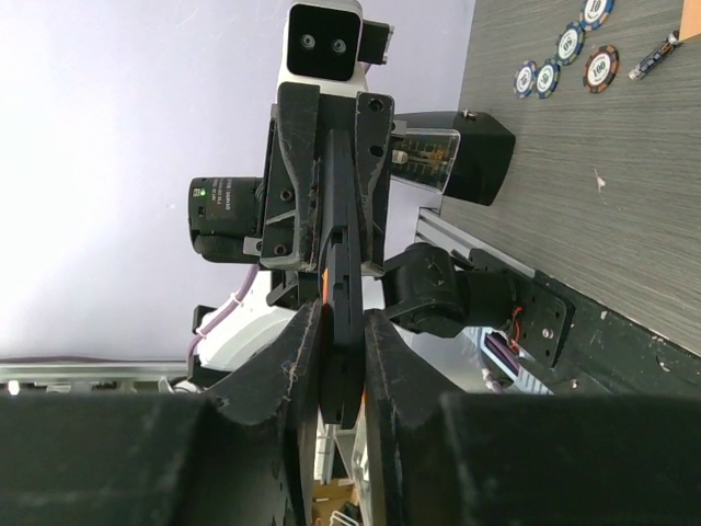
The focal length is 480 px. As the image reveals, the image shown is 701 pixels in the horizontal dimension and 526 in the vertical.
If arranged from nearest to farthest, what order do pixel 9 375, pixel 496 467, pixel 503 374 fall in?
pixel 496 467, pixel 503 374, pixel 9 375

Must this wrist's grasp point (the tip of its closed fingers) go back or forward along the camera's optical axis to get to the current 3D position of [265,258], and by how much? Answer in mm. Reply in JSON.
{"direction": "forward", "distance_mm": 93}

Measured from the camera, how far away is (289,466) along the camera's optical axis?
0.217 ft

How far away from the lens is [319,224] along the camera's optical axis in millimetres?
187

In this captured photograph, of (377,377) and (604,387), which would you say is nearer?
(377,377)

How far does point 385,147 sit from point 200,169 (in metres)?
0.526

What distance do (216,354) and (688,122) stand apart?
18.55 inches

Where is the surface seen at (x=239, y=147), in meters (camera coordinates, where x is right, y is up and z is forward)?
(-0.167, 0.173, 0.709)

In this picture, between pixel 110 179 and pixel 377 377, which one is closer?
pixel 377 377

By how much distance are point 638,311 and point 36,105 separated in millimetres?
746

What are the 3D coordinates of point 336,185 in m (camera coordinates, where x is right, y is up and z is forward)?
(-0.005, 0.029, 0.180)

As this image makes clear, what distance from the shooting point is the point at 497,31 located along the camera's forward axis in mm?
589

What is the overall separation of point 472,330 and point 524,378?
0.121m

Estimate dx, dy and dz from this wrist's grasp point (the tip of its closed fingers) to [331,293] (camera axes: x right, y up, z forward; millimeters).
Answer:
(-3, 9, -11)

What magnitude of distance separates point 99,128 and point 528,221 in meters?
0.583

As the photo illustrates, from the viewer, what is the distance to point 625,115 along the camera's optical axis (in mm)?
387

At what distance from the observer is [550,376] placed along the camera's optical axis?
45.7cm

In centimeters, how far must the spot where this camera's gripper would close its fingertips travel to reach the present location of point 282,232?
11.1

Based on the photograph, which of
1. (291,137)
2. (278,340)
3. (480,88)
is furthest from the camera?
(480,88)

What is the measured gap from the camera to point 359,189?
0.691 ft

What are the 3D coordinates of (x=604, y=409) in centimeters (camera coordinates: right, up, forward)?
(1.8, -1.1, 3.4)

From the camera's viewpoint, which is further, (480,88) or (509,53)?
(480,88)

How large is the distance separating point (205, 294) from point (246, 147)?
0.245 metres

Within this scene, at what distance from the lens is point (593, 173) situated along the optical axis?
420 millimetres

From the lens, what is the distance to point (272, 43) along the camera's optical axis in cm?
67.2

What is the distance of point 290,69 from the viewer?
0.279 meters

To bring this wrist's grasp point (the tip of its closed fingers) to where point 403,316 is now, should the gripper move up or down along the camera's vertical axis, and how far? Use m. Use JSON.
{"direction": "down", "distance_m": 0.035}
